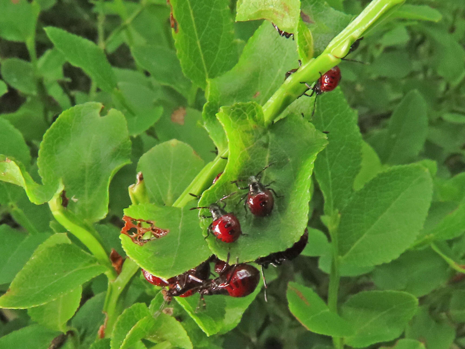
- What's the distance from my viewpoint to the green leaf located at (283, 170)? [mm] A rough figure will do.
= 104
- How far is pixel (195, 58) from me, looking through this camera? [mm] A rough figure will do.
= 127
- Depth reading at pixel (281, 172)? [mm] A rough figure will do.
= 104
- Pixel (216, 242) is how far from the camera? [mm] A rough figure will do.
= 102
